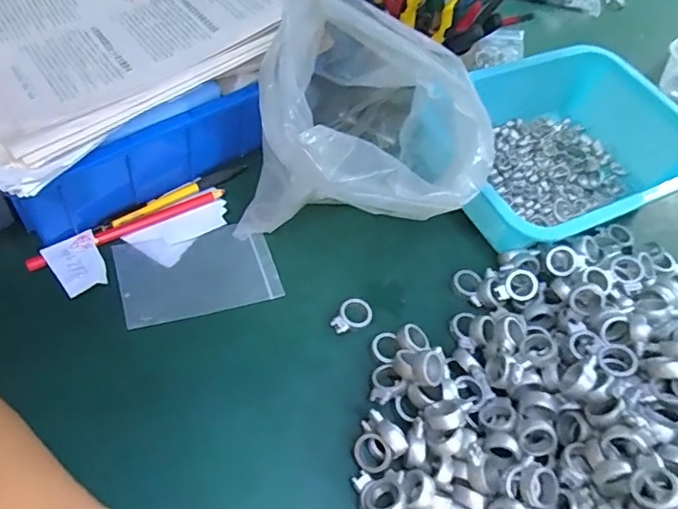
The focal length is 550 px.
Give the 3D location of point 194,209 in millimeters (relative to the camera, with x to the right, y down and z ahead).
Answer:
(-132, -41, 495)

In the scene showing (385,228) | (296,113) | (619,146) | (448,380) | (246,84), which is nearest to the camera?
(296,113)

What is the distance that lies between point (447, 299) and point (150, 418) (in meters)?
0.261

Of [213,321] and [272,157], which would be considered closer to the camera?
[213,321]

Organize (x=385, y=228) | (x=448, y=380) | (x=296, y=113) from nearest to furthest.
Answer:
(x=296, y=113)
(x=448, y=380)
(x=385, y=228)

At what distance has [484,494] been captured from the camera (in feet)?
1.191

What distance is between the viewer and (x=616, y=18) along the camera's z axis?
2.601ft

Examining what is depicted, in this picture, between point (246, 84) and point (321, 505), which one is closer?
point (321, 505)

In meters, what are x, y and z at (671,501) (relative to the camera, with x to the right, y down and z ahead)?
(0.191, 0.142, 0.324)

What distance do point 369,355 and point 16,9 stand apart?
438 mm

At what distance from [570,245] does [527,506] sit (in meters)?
0.233

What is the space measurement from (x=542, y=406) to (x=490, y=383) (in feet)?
0.134

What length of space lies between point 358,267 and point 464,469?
18.5 centimetres

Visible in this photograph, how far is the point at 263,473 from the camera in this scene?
1.208ft

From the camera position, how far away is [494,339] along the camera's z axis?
439 mm

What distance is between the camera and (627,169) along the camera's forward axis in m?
0.600

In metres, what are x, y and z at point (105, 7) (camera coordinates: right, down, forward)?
(-0.206, -0.218, 0.476)

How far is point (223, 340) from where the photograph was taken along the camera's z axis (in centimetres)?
42.3

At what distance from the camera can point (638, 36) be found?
0.784 meters

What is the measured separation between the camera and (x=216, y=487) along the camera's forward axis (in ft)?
1.176

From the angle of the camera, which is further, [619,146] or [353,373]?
[619,146]

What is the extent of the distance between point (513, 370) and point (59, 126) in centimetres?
36.9

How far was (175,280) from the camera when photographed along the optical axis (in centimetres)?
44.7
